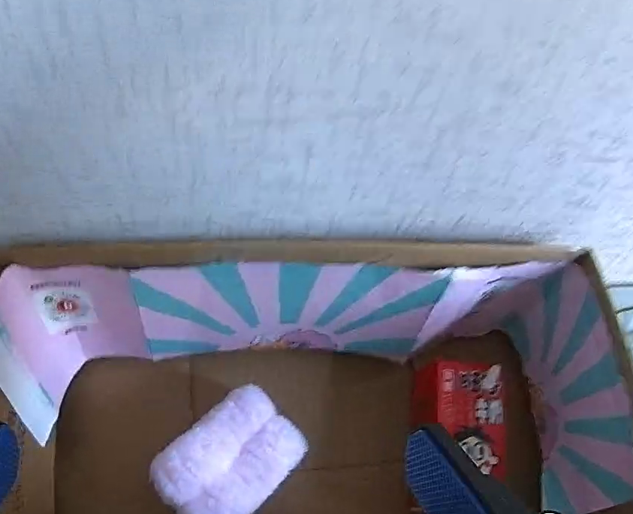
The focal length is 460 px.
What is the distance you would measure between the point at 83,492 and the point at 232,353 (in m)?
0.119

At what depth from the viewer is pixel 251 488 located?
0.213 meters

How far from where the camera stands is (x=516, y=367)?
0.284 meters

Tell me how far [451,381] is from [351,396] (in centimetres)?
6.2

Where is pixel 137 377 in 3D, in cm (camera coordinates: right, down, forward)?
(-10.2, 6.9, 24.7)

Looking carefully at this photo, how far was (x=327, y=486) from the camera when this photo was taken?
23.9cm

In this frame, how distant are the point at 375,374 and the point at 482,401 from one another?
0.229ft

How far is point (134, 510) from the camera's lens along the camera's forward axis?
20.7 cm

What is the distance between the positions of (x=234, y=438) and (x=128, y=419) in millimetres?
65

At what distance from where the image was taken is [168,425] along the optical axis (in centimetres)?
23.6

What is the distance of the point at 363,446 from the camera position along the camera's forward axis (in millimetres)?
255

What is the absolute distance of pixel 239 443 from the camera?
0.222m

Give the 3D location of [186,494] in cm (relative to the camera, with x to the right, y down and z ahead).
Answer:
(-6.1, 11.8, 20.1)

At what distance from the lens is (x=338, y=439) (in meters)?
0.254

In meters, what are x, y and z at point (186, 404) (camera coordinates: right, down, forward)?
(-0.072, 0.084, 0.245)

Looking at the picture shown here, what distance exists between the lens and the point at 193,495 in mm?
202

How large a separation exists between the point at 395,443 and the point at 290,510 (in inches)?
2.94
